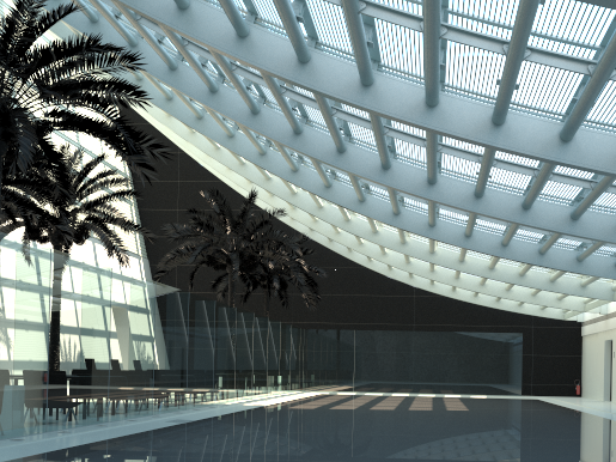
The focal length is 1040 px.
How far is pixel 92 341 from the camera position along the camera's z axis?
1693 cm

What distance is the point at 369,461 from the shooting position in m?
11.7

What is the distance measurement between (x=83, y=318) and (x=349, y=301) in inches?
1165

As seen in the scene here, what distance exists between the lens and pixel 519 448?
14.2 metres

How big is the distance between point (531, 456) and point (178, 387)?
11270 mm

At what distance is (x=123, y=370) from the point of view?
731 inches

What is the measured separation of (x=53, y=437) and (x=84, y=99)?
5010mm

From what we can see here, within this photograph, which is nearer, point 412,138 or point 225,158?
point 412,138

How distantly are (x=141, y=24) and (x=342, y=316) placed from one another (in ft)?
91.0

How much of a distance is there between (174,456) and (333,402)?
65.6 feet

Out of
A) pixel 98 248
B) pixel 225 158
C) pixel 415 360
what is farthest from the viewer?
pixel 415 360

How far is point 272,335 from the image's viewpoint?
3555cm

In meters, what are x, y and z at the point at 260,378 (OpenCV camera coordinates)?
(-1.53, 4.73, 33.13)

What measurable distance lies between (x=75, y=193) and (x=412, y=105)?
15.0 m

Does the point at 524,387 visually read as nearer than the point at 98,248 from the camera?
No

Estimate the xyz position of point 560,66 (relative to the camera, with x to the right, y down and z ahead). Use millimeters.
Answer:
(2788, -1795, 11703)

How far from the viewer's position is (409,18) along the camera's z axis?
1198cm

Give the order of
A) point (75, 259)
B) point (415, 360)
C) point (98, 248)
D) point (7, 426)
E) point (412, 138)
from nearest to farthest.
1. point (7, 426)
2. point (75, 259)
3. point (412, 138)
4. point (98, 248)
5. point (415, 360)

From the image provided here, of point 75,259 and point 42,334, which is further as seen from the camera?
point 75,259

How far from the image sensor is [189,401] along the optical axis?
77.2 ft

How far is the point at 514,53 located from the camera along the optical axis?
37.5ft

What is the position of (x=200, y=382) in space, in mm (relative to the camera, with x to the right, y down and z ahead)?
(-2559, 3603, 24638)

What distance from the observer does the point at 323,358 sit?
44037 millimetres
